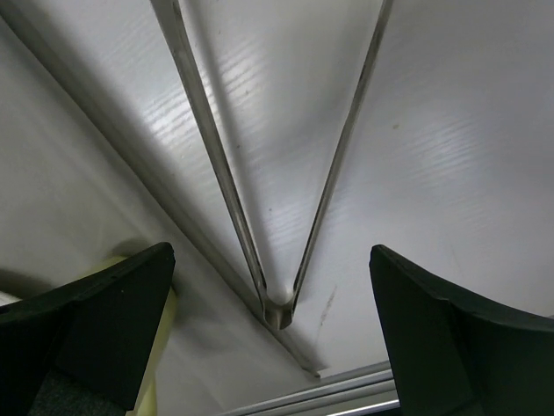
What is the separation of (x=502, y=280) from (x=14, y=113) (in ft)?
1.064

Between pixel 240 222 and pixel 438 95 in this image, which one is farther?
pixel 240 222

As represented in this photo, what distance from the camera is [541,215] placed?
200 millimetres

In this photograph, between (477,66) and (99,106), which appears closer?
(477,66)

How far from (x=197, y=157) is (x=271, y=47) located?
7.9cm

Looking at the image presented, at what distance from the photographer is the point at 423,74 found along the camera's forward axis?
0.573 ft

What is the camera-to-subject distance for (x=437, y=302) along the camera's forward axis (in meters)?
0.084

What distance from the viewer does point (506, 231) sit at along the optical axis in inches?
8.20

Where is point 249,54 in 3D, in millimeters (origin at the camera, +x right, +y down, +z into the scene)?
(-14, -82, 183)

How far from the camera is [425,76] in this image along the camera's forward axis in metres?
0.175

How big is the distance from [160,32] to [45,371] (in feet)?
0.562

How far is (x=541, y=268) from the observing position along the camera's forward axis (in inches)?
8.52

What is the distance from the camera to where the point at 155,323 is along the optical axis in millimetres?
132

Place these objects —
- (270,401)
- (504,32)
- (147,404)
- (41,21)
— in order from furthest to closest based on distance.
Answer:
1. (270,401)
2. (147,404)
3. (41,21)
4. (504,32)

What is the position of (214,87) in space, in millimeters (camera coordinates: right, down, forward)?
(-35, -68, 194)

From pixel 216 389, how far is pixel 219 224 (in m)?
0.167

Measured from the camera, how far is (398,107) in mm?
184

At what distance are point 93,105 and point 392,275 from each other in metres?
0.194

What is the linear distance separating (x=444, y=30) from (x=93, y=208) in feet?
0.774

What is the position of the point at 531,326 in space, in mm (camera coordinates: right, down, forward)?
(46, 21, 61)

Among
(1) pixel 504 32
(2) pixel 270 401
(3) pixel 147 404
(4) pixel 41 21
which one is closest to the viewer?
(1) pixel 504 32

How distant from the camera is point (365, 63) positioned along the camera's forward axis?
0.579 feet

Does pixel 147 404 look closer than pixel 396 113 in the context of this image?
No
